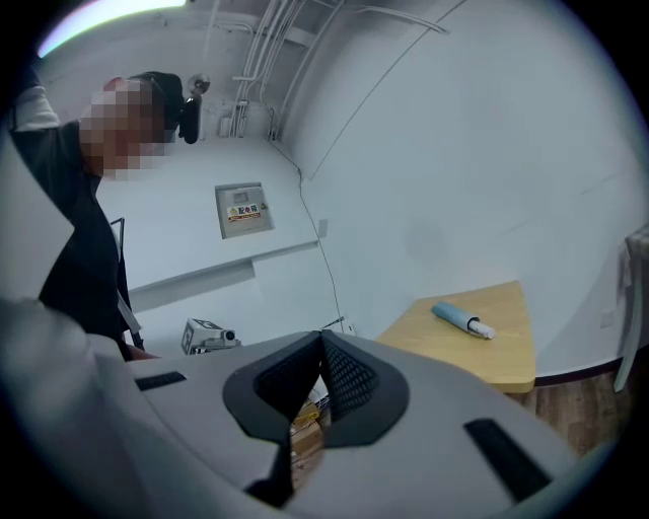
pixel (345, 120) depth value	3.2 feet.
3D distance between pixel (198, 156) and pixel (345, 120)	4.9 feet.
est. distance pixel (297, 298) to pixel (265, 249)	1.6 feet.
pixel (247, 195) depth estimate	4.3 feet.
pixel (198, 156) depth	3.7 feet.
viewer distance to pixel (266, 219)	4.4 feet.
